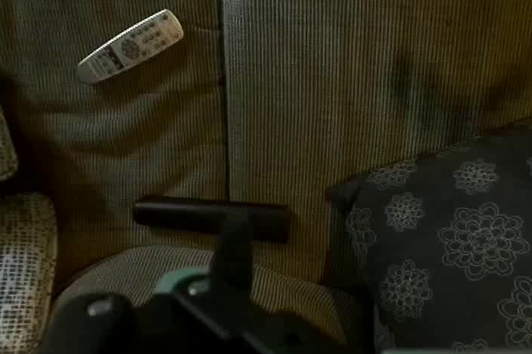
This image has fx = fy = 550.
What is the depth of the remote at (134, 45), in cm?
82.5
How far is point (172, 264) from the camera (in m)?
0.799
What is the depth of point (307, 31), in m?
0.752
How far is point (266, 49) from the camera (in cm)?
76.5
